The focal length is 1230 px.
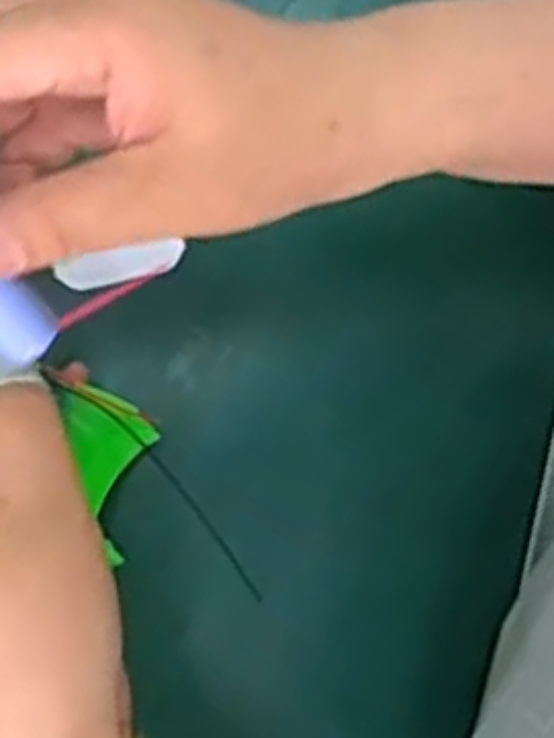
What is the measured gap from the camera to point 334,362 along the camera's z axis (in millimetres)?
498

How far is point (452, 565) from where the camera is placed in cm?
49.5

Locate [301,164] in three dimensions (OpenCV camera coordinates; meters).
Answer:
(0.006, -0.053, 0.318)

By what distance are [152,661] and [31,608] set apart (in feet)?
0.558

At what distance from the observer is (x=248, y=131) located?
306 millimetres

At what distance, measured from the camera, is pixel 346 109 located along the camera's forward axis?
31.7cm

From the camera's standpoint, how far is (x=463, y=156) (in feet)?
1.149

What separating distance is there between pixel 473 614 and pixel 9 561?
0.721 ft

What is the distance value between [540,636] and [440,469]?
0.569 feet

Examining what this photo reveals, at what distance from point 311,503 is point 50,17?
0.257m

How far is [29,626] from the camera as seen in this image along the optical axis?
0.326m

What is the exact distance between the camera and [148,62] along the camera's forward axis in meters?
0.294

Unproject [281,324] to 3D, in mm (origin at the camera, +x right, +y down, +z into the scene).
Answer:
(1, -18, 497)

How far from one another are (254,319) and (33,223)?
20.1cm

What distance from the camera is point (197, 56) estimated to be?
29.9 centimetres

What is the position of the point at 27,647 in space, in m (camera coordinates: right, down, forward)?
(-0.064, 0.070, 0.324)

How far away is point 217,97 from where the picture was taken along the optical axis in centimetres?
30.1
